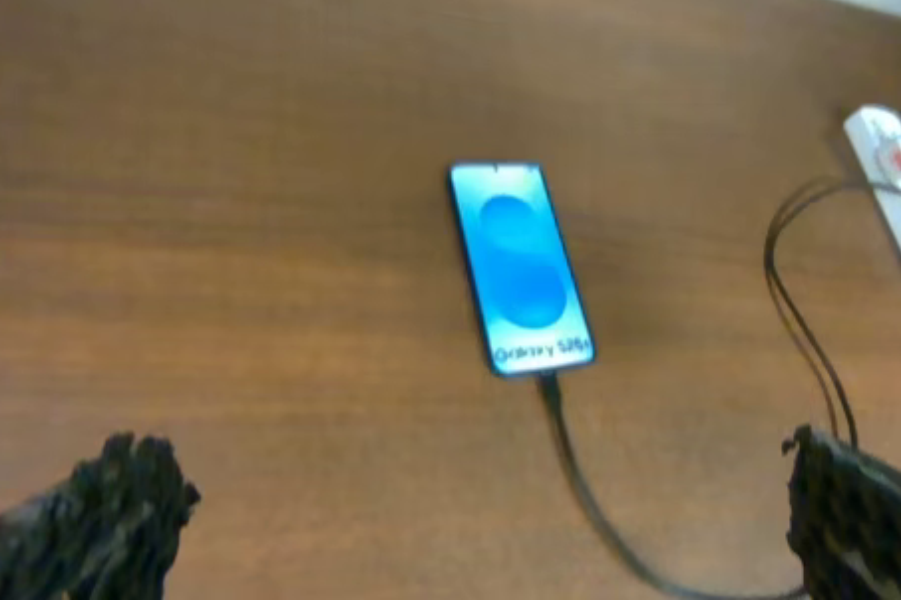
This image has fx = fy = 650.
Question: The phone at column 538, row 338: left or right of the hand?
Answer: Right.

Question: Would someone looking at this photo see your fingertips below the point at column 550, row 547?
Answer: No.

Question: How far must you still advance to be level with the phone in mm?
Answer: ~281 mm.

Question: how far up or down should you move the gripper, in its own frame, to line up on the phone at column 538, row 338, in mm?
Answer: 169 mm down.

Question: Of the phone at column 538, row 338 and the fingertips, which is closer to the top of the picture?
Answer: The phone at column 538, row 338.

